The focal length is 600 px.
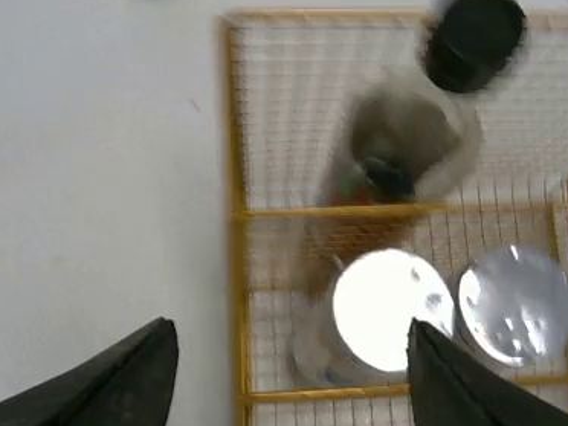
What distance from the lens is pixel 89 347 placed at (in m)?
0.437

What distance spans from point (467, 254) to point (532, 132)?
0.130m

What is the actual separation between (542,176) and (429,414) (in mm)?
428

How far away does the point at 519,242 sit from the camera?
18.80 inches

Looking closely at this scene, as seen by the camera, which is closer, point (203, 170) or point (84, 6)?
point (203, 170)

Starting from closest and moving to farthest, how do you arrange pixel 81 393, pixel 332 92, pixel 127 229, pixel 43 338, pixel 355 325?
1. pixel 81 393
2. pixel 355 325
3. pixel 43 338
4. pixel 127 229
5. pixel 332 92

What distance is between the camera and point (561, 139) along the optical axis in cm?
51.0

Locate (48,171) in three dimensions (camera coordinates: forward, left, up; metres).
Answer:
(0.480, 0.183, 0.031)

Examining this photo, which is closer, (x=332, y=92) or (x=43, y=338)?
(x=43, y=338)

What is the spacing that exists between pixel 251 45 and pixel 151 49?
83 millimetres

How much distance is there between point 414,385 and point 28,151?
1.395ft

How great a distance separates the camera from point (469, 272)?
0.278m

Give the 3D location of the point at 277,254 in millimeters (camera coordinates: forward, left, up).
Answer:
(462, 5, -32)

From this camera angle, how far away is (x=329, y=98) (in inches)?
20.16

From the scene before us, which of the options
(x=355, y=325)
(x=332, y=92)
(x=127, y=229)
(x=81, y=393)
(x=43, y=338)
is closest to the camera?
(x=81, y=393)

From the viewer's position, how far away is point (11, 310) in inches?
17.45

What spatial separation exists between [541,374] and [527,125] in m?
0.212

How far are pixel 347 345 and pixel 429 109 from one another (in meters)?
0.108

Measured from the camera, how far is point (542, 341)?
10.54 inches

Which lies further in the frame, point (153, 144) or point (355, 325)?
point (153, 144)

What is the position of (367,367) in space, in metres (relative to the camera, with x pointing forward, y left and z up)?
(0.264, -0.038, -0.070)

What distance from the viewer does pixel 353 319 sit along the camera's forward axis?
10.48 inches

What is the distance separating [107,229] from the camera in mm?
466
